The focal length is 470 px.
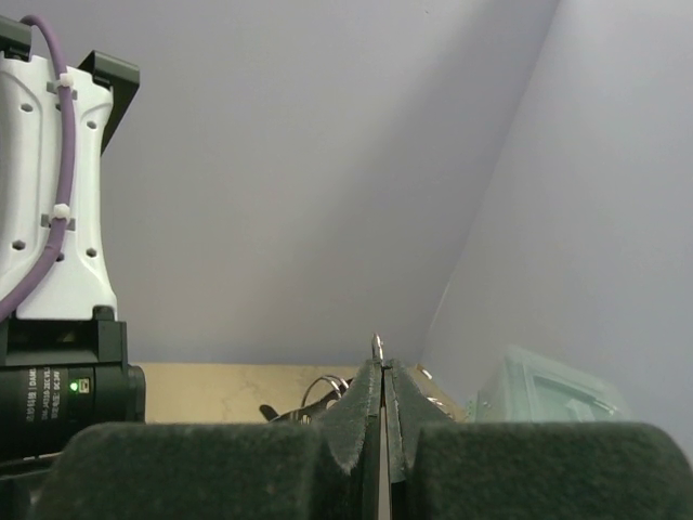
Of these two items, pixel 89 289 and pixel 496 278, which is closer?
pixel 89 289

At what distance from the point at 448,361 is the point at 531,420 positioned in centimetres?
54.5

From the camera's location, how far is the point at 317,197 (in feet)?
2.824

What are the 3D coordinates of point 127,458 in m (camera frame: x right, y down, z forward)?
(-0.015, 0.014, 0.034)

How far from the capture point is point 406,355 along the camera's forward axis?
3.652 ft

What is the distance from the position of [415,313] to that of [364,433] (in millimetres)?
1011

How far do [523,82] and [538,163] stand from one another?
18.9 centimetres

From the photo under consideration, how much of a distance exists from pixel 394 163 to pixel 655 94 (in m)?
0.463

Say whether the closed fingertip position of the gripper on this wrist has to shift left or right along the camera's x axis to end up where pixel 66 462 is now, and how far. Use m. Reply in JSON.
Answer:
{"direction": "left", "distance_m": 0.031}

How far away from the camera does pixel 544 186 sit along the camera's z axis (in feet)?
2.963

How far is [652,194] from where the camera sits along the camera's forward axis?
717 millimetres

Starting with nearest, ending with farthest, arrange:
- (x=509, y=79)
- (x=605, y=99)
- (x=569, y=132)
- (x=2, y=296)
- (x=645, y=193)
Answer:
(x=2, y=296) → (x=645, y=193) → (x=605, y=99) → (x=569, y=132) → (x=509, y=79)

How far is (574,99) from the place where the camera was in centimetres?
87.2

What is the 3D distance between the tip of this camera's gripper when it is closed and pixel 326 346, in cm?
85.8

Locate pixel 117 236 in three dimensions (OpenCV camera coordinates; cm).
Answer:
(-34.2, -3.5, 73.7)

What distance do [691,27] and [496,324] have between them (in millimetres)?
614

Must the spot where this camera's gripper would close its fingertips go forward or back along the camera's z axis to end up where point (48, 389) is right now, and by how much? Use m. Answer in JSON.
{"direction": "forward", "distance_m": 0.101}

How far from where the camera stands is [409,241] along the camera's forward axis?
993 millimetres

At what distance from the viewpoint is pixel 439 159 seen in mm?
951

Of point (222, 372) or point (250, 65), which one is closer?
point (250, 65)

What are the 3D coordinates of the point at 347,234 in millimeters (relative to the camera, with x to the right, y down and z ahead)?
(3, -49, 916)

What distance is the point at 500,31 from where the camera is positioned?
0.905 meters

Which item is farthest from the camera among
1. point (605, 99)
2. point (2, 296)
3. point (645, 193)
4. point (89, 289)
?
point (605, 99)

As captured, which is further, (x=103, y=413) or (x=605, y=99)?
(x=605, y=99)

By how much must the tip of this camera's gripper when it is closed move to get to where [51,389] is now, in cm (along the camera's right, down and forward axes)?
(-15.8, 2.7, 10.2)

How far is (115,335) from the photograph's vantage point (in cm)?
27.7

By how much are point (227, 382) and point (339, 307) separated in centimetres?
27.1
